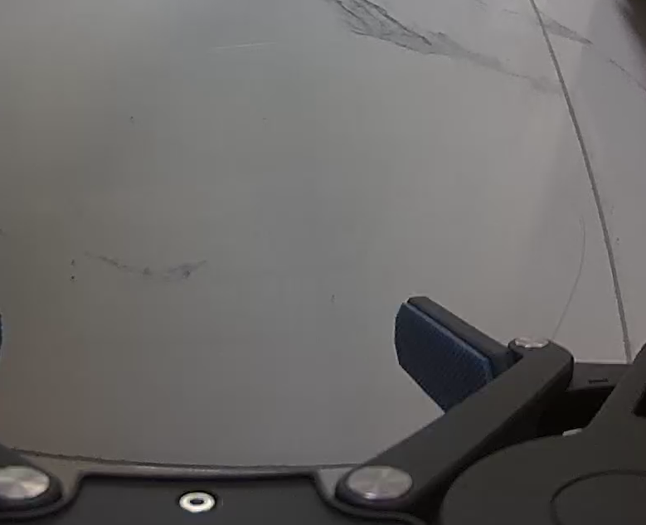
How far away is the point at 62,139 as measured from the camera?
242 mm

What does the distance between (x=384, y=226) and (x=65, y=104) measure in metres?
0.147

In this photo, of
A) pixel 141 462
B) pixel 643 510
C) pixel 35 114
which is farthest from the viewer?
pixel 35 114

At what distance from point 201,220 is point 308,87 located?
0.251ft

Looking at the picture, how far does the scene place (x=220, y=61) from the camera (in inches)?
10.32

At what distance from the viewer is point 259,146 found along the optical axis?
0.248 meters

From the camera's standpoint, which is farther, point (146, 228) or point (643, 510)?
point (146, 228)

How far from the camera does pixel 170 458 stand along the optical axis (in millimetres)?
201

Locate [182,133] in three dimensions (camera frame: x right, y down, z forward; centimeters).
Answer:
(-5.7, -5.3, 24.7)

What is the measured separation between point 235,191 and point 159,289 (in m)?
0.049

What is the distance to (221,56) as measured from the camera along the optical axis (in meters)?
0.263

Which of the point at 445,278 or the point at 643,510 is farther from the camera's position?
the point at 445,278

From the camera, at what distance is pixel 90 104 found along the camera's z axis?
0.818 feet

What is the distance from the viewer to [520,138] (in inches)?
10.18

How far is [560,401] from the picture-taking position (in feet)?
0.280

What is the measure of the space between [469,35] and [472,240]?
106 millimetres

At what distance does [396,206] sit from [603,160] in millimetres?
102

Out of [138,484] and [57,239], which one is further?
[57,239]

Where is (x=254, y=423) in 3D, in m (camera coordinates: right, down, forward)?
(-0.022, 0.056, 0.208)

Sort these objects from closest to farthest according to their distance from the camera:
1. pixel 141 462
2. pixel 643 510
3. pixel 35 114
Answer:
pixel 643 510 → pixel 141 462 → pixel 35 114

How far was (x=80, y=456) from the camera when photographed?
0.197 metres

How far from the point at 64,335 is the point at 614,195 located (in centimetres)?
23.2

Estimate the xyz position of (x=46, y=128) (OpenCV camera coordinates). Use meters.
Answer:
(-0.118, -0.057, 0.243)
